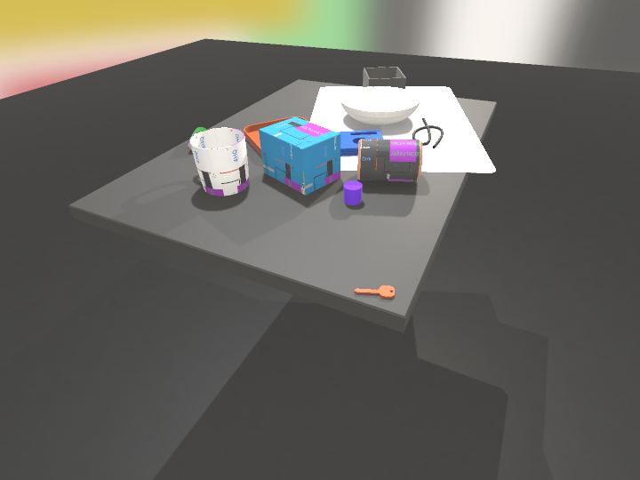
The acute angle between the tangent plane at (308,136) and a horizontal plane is 0 degrees.
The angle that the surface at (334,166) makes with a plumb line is 0 degrees.
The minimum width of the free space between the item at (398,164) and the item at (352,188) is 1.2 inches.
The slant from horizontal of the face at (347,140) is 0 degrees.
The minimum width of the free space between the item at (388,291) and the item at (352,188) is 7.9 inches.
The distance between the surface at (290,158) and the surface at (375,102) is 17.8 inches.
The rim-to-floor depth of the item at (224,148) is 3.2 inches.
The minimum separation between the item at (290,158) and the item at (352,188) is 2.1 inches.
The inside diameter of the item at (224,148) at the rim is 3.5 inches.
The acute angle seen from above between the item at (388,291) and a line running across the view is 5 degrees.
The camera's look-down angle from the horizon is 37 degrees.
